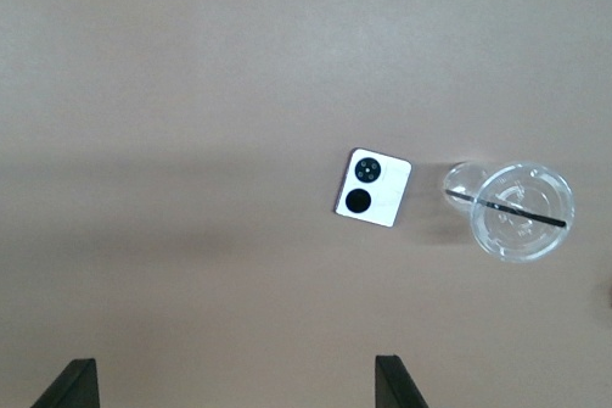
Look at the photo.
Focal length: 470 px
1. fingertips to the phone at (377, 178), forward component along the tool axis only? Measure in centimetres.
The phone at (377, 178): 42 centimetres.
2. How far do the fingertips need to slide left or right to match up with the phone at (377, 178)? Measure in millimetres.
Roughly 150 millimetres to the right.
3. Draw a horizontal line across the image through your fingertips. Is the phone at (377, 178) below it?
No.
